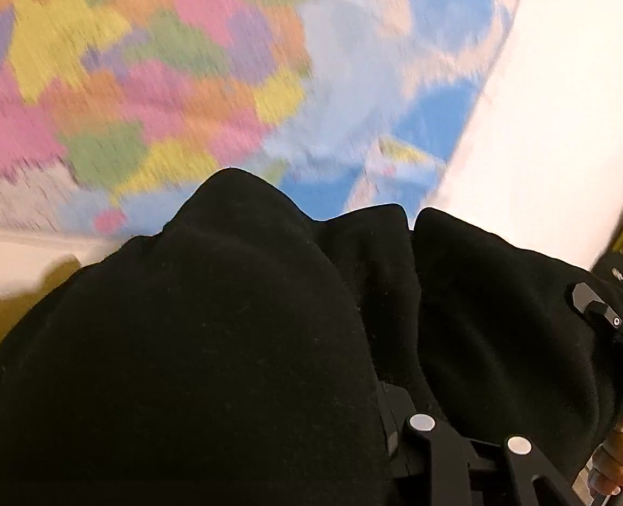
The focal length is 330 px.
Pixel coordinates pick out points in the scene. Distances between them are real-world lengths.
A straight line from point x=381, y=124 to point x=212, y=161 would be 19.5 cm long.
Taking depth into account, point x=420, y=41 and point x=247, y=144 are 23.5 cm apart.
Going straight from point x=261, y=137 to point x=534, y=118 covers 45.2 cm.
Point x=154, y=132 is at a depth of 28.2 cm.
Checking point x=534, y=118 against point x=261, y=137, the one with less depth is point x=261, y=137.
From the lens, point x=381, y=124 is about 36.2 cm away.
